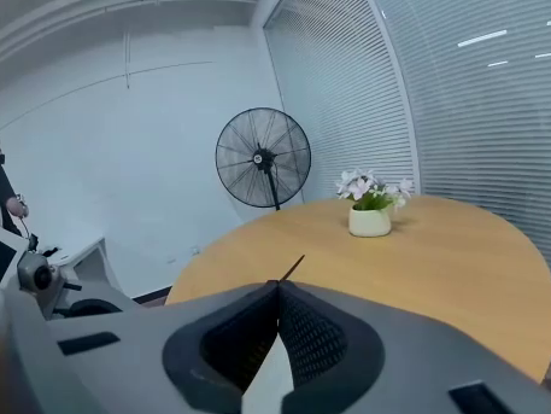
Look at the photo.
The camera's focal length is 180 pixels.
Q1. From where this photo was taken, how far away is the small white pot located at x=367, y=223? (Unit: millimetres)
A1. about 482mm

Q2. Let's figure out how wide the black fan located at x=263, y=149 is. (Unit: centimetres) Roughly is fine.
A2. about 75cm

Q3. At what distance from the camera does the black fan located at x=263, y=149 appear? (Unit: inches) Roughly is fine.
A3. about 56in

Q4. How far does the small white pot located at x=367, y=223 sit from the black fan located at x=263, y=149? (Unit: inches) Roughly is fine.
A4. about 43in

